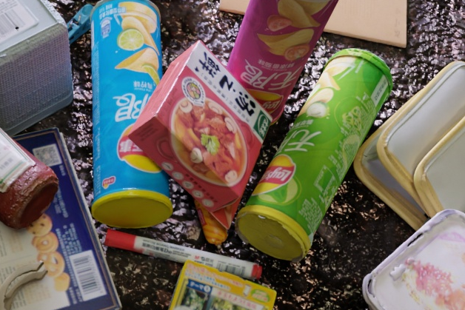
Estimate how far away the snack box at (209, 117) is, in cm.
60.4
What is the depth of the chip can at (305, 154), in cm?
64.5
